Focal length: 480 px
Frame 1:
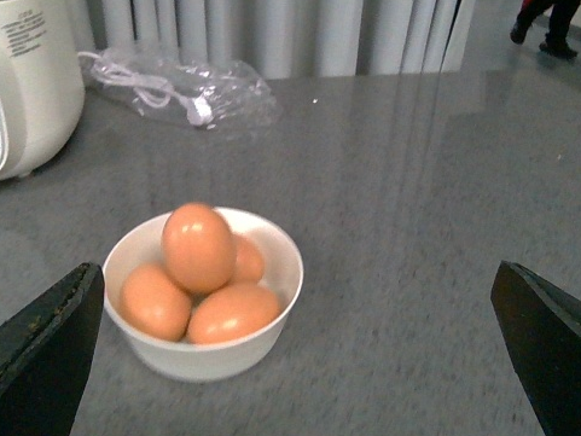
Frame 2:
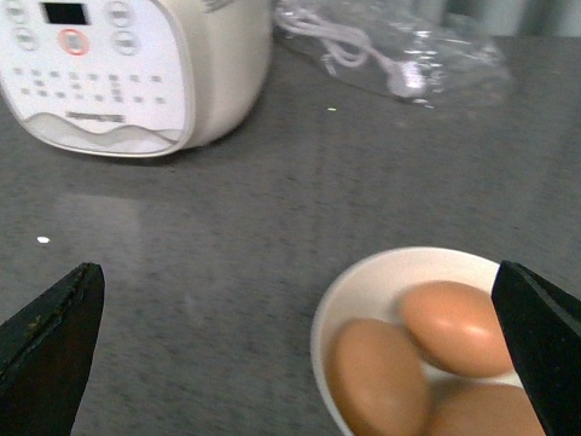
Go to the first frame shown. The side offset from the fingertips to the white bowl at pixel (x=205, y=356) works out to 30 millimeters to the left.
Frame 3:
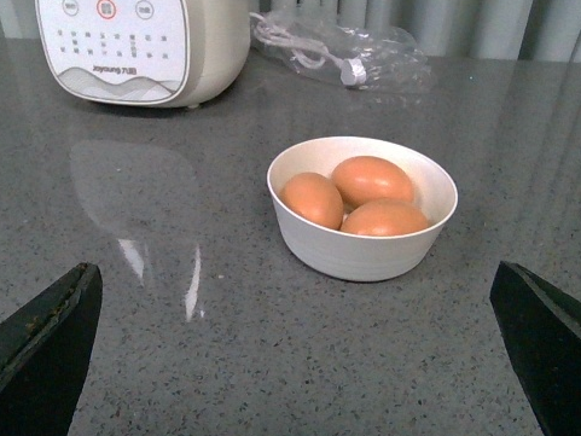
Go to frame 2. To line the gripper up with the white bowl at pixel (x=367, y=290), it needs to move 50 millimeters to the right.
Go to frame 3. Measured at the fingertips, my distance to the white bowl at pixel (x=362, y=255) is 177 millimeters.
